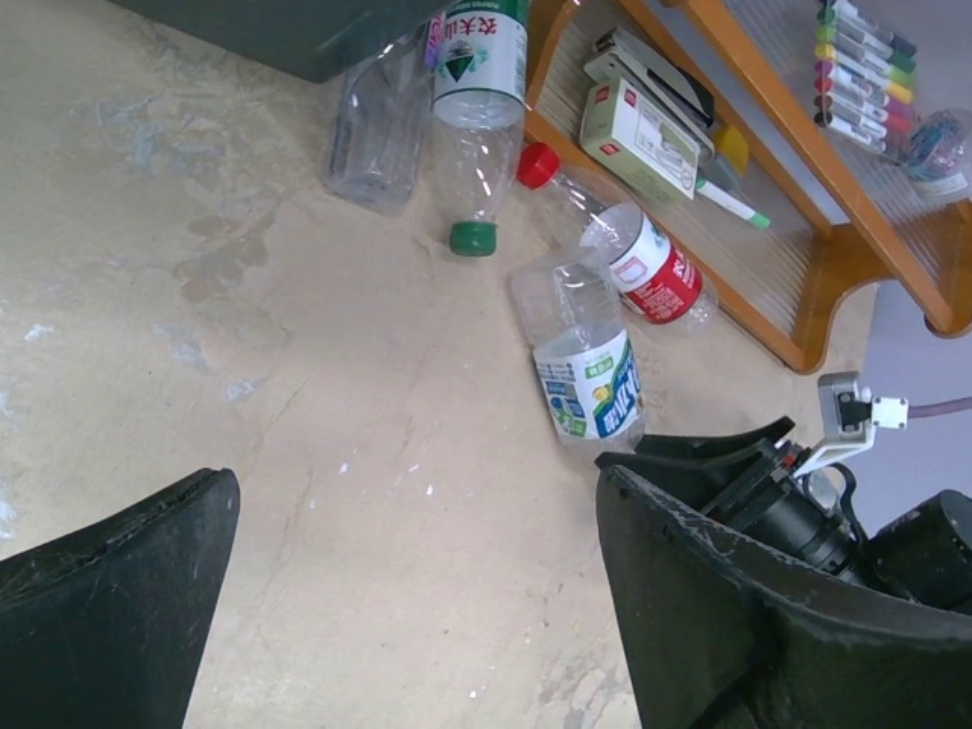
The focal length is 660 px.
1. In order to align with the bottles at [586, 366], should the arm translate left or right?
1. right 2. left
1.
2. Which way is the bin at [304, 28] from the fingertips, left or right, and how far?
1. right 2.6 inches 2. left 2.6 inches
2.
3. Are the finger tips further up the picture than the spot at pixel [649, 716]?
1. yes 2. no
1.
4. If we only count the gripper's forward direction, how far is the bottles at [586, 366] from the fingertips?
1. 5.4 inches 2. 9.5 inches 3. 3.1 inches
2.
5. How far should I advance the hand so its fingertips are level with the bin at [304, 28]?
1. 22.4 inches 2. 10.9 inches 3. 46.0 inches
2.
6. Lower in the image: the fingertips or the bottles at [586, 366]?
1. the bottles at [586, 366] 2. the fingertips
2.
